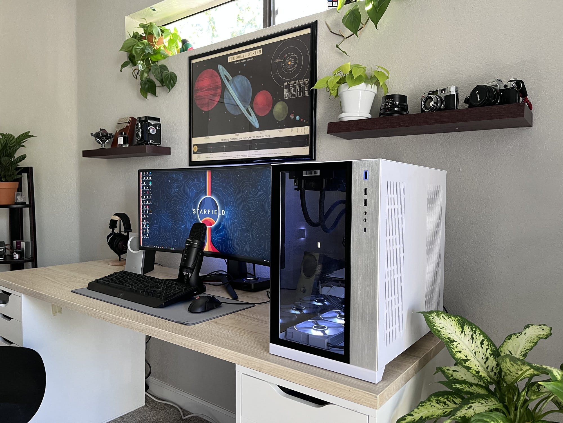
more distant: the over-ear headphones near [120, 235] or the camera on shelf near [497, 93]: The over-ear headphones
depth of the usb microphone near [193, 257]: 1.90m
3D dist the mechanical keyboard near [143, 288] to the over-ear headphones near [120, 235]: 0.66m
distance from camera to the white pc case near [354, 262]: 1.30m
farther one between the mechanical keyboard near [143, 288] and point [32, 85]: Point [32, 85]
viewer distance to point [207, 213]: 2.08m
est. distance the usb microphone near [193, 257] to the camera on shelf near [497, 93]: 1.05m
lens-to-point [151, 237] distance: 2.25m
